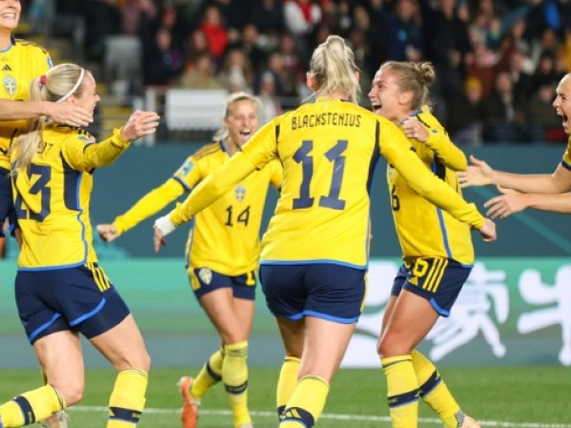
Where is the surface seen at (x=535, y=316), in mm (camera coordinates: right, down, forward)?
(2527, 1042, 29763)

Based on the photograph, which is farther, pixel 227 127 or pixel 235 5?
pixel 235 5

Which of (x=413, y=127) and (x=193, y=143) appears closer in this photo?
(x=413, y=127)

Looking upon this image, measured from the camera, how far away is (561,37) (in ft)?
137

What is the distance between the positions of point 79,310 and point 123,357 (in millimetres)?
333

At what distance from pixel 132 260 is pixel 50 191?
14.4 m

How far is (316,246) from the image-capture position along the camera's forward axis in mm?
13916

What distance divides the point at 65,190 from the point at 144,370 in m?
1.05

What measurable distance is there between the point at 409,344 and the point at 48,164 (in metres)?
2.50

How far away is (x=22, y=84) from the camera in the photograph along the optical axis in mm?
17143

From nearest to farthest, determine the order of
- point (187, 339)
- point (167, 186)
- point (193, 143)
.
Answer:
point (167, 186) → point (187, 339) → point (193, 143)

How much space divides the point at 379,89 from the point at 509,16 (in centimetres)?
2736

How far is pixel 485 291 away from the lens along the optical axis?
2963 cm

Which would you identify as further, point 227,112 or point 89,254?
point 227,112

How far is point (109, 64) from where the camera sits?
38.8 m

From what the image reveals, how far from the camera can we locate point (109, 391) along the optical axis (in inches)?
1019

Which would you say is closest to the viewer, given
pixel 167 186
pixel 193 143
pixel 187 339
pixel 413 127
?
pixel 413 127

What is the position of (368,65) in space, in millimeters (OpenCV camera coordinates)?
(1086, -1947, 38495)

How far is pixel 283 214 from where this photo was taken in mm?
14228

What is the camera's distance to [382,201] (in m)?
34.2

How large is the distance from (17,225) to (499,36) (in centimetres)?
2691

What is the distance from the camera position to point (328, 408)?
23.2m

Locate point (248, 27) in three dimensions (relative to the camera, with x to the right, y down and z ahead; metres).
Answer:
(-0.49, -2.47, 38.79)
